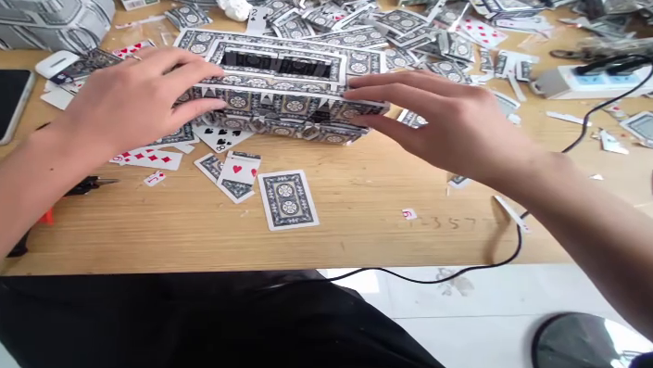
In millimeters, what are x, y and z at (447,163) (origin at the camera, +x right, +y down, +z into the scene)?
(90, -25, 264)

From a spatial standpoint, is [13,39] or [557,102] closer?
[13,39]

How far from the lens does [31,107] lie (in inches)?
11.37

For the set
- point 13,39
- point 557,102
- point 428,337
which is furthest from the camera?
point 428,337

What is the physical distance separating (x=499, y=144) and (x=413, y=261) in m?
0.191

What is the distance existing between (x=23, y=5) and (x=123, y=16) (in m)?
0.159

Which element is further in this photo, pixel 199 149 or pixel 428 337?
pixel 428 337

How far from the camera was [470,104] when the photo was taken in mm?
227

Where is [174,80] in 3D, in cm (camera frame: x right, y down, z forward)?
(-11.8, -10.7, 19.4)

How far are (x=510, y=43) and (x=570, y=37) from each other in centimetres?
11.0

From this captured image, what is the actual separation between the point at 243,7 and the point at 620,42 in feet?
1.899

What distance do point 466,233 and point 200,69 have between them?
1.197 feet

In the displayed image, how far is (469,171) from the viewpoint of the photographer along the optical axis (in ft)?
0.866

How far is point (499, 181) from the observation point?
0.863 ft

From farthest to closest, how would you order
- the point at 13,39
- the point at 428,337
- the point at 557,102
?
the point at 428,337 → the point at 557,102 → the point at 13,39

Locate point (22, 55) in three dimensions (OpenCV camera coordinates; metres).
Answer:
(-0.432, -0.241, 0.289)

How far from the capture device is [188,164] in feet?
1.065

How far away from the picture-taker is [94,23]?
11.59 inches

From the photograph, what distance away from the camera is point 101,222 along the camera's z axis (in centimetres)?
28.0

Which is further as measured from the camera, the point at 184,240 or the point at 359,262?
the point at 359,262

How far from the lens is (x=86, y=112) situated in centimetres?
17.4

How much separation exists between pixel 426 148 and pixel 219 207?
0.727ft

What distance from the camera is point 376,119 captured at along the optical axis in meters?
0.283
